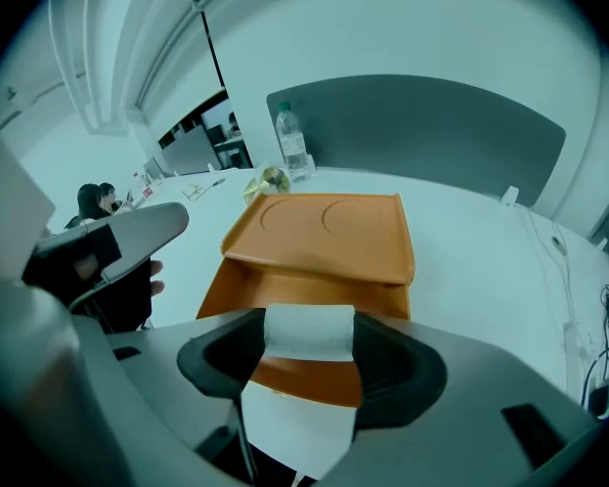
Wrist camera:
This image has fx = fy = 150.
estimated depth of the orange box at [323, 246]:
19.5 centimetres
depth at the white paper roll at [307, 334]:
8.8 centimetres
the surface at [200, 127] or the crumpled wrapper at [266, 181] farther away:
The surface at [200, 127]
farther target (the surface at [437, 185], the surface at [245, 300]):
The surface at [437, 185]
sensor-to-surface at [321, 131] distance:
37.8 centimetres
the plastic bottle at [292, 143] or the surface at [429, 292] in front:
The surface at [429, 292]
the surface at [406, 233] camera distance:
16.1 centimetres
